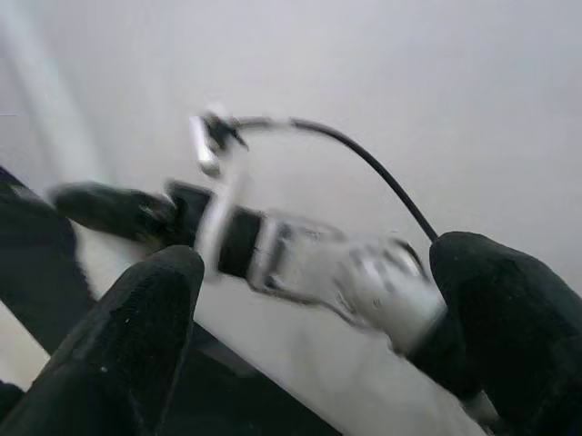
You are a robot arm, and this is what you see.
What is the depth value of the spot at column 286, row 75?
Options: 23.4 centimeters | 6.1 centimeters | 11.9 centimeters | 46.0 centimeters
46.0 centimeters
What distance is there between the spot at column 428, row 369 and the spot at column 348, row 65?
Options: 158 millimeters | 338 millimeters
338 millimeters
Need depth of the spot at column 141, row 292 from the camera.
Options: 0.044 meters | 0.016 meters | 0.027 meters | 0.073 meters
0.073 meters
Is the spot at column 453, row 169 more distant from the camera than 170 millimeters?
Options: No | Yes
Yes
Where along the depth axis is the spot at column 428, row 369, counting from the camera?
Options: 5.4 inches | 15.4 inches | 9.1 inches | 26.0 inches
9.1 inches
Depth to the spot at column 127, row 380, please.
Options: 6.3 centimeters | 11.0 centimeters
6.3 centimeters
